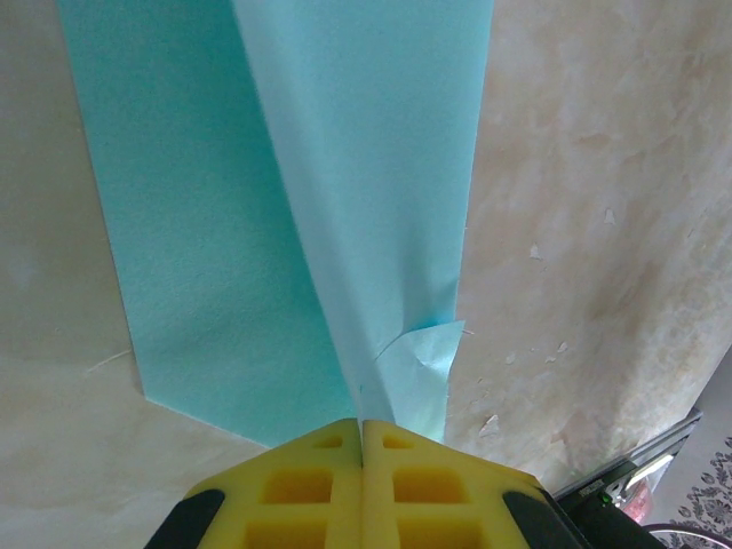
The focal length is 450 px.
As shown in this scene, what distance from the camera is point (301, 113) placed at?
0.098m

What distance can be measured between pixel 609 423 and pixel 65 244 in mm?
390

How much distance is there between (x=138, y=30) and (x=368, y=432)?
8.1 centimetres

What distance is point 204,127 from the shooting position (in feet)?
0.290

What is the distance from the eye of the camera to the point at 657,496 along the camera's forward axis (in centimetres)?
62.2

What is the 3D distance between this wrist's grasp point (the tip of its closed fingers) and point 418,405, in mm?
79

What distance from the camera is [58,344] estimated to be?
0.091 metres

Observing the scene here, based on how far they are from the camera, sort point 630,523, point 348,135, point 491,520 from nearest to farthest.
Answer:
point 491,520 < point 348,135 < point 630,523

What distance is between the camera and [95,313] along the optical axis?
9.2 centimetres

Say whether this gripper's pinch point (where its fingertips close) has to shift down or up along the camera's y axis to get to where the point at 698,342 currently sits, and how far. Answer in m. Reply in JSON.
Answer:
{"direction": "down", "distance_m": 0.025}

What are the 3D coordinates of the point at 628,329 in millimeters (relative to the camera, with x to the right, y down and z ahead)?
(173, 33, 285)

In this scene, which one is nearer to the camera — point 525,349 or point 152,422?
point 152,422

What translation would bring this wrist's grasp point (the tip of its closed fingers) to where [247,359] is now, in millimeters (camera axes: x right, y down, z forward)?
(-30, -13, 26)

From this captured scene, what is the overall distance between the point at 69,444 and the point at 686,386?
1.814ft

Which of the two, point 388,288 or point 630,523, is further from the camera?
point 630,523

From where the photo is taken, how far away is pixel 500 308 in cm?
18.3

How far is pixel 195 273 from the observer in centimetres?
10.1

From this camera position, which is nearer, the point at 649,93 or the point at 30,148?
the point at 30,148

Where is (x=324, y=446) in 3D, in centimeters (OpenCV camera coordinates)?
(-0.6, 3.0, 8.0)

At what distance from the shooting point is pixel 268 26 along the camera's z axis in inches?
3.42

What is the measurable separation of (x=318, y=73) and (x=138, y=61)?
0.036m

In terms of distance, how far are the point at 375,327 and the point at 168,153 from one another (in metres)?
0.078

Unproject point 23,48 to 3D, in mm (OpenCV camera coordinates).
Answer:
(-52, -36, 69)

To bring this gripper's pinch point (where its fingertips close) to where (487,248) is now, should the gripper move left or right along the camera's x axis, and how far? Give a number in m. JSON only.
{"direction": "right", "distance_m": 0.045}

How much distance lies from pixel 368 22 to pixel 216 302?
0.072 metres

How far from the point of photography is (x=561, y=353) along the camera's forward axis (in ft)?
0.783

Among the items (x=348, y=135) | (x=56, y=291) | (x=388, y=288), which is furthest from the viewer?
(x=388, y=288)
